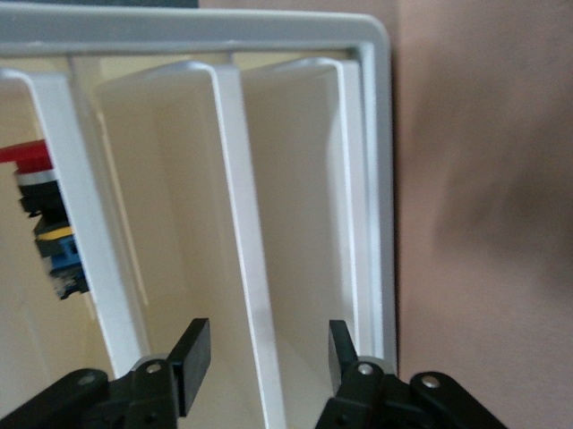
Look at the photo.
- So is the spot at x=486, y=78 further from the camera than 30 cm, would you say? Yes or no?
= No
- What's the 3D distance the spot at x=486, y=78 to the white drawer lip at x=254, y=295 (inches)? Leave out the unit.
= 5.6
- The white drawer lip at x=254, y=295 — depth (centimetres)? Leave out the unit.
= 17.7
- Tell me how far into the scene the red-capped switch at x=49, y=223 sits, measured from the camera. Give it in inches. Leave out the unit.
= 6.4
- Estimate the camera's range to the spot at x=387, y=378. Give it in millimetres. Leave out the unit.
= 118
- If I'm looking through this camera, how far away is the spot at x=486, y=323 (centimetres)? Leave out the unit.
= 16.2
